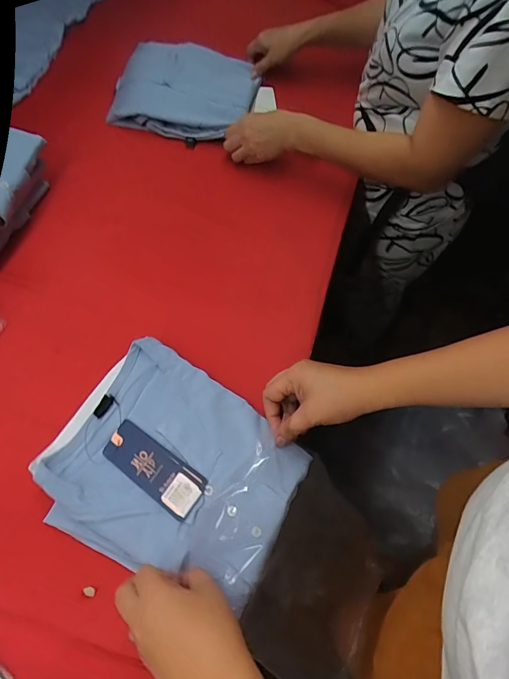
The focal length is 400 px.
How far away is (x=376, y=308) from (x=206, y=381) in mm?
703

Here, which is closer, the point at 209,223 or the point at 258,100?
the point at 209,223

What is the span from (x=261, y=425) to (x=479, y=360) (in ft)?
0.80

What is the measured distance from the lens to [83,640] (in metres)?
0.40

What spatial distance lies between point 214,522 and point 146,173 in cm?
56.5

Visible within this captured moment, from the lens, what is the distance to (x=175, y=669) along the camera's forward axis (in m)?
0.31

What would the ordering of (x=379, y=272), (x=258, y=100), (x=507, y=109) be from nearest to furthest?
(x=507, y=109) → (x=258, y=100) → (x=379, y=272)

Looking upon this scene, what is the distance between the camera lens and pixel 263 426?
0.48 metres

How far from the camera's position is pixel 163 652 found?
318 millimetres

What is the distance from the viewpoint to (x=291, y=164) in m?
0.66

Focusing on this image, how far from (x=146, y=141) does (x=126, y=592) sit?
684mm

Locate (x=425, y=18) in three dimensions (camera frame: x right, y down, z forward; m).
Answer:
(0.211, -0.397, 0.494)

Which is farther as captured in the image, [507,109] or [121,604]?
[507,109]

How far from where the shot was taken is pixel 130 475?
0.44 meters

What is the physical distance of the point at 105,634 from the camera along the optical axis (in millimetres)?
403

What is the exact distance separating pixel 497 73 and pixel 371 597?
688mm

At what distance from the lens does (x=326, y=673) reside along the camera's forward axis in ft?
1.57

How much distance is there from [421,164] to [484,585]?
1.737 ft

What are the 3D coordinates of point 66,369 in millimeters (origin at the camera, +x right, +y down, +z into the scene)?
(-256, 41, 544)

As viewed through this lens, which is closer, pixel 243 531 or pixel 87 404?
pixel 243 531

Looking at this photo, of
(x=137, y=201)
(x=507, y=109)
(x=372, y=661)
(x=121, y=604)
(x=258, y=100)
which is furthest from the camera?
(x=258, y=100)

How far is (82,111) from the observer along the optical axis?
699 millimetres

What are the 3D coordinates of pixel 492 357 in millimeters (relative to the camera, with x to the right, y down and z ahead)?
(222, 17, 373)
